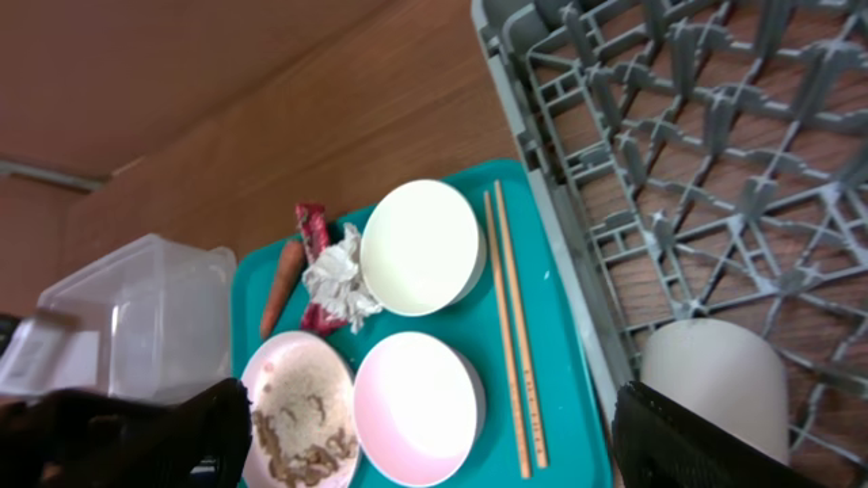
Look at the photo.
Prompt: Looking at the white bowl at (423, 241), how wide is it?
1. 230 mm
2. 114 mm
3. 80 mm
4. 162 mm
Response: 2.

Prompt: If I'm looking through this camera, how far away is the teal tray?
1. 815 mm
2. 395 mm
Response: 2.

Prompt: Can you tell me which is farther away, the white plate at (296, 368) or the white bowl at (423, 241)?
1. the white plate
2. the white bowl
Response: 1.

